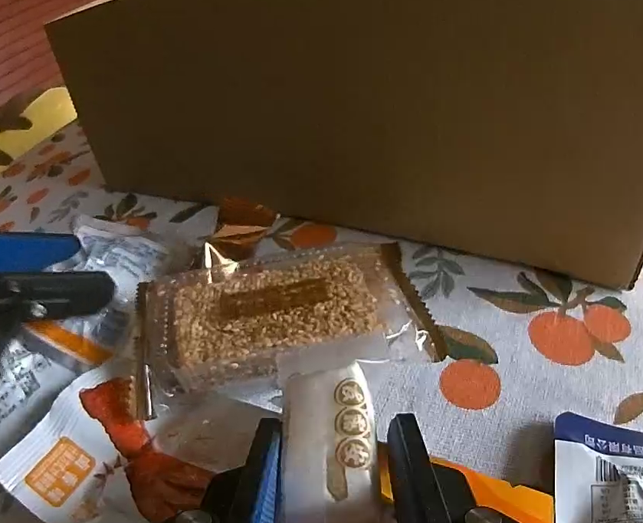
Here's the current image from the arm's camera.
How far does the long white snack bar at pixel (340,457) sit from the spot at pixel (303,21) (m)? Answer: 0.142
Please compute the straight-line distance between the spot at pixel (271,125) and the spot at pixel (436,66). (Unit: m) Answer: 0.077
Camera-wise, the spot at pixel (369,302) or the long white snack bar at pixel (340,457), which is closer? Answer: long white snack bar at pixel (340,457)
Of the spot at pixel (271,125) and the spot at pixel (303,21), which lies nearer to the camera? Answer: spot at pixel (303,21)
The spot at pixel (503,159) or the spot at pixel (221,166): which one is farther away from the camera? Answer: spot at pixel (221,166)
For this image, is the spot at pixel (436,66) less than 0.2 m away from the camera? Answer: yes
